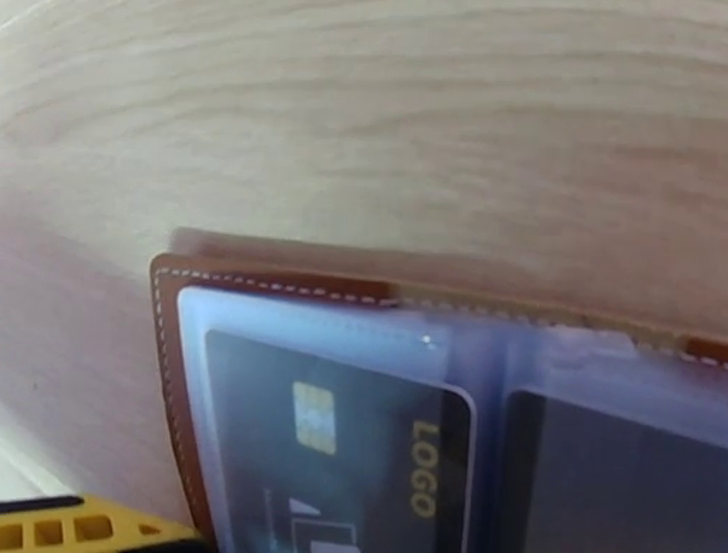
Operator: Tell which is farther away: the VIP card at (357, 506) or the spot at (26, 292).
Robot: The spot at (26, 292).
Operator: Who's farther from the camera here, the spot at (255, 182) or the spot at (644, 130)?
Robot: The spot at (255, 182).
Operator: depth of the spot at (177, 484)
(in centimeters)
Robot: Approximately 14.3 centimetres.
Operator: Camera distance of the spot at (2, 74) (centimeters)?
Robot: Approximately 16.9 centimetres.
